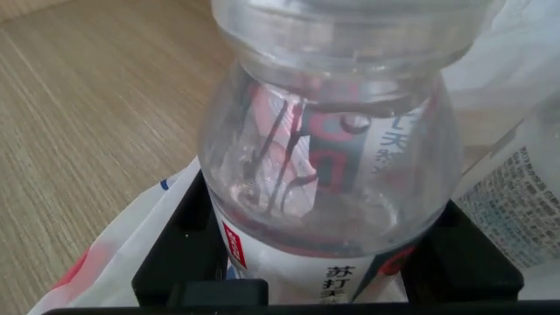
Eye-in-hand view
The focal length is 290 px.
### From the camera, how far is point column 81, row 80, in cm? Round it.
24

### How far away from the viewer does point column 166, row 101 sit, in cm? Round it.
23

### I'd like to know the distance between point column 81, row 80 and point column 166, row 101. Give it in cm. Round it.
8

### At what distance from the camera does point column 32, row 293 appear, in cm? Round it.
15

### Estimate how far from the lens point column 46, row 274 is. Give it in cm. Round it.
16

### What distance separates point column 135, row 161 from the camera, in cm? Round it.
20

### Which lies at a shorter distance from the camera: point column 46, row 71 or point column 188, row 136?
point column 188, row 136

